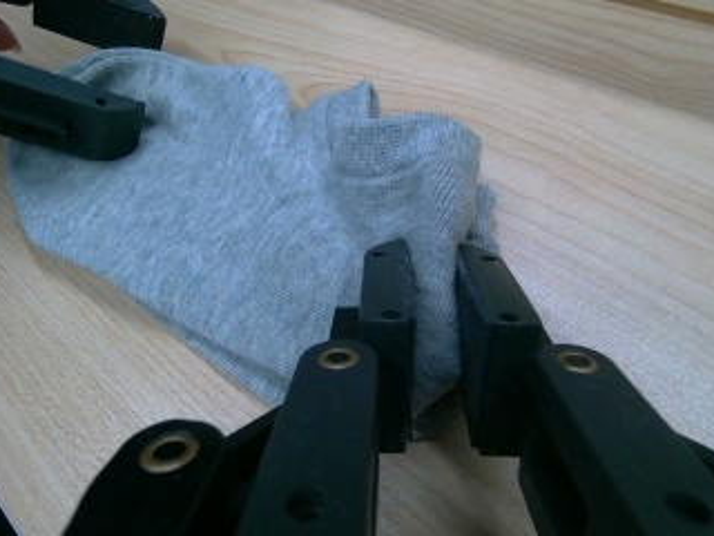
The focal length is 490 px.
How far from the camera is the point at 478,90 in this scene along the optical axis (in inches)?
5.88

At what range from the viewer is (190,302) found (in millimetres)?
107

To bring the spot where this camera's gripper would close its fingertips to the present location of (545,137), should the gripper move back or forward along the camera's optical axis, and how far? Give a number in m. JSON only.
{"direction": "forward", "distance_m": 0.022}

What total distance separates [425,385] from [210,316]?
48mm

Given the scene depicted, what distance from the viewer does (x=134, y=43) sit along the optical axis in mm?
178

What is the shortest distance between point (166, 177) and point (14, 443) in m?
0.075

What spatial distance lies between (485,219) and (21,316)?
0.130 m

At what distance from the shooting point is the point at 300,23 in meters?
0.190

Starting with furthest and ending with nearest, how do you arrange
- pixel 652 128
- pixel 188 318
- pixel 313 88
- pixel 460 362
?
pixel 313 88 → pixel 652 128 → pixel 188 318 → pixel 460 362

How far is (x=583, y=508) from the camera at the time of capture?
0.055 metres

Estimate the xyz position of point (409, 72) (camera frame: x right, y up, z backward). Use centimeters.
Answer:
(1.8, 6.5, -16.1)

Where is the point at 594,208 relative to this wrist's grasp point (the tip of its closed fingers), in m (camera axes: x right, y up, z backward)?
(0.043, 0.021, -0.007)

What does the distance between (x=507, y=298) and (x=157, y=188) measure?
0.102m

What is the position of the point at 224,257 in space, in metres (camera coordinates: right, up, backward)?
(-0.030, 0.002, -0.113)

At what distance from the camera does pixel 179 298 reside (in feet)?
0.353

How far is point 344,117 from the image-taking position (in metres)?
0.123

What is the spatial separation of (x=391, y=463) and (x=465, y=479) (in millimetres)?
15

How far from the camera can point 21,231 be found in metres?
0.160

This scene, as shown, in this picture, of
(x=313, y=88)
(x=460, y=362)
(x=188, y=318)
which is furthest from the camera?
(x=313, y=88)

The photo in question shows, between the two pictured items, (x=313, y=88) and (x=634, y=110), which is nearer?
(x=634, y=110)

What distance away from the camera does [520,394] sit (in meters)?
0.072

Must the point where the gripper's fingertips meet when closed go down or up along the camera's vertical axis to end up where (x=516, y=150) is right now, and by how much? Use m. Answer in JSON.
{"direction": "up", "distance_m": 0.039}

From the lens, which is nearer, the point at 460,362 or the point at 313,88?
the point at 460,362

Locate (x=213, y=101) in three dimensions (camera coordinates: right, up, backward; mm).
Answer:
(-44, 51, -151)

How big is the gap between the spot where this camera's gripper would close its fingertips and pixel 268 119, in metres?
0.068

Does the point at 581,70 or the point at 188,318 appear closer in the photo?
the point at 188,318

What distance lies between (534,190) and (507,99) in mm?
37
